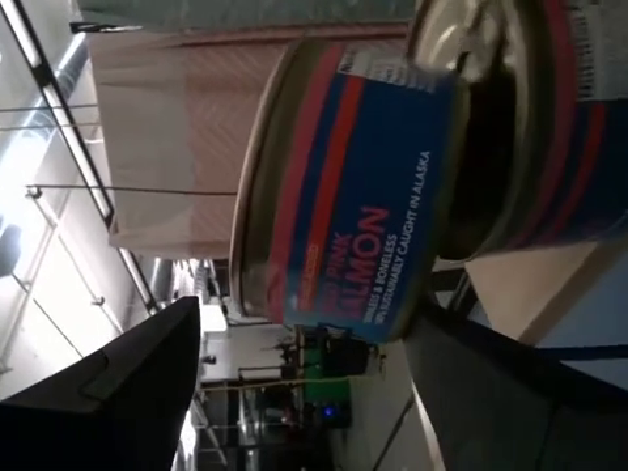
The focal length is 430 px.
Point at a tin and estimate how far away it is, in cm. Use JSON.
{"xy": [359, 136], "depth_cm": 8.5}
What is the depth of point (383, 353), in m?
3.940
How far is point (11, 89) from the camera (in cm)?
292.2
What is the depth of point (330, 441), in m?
5.709
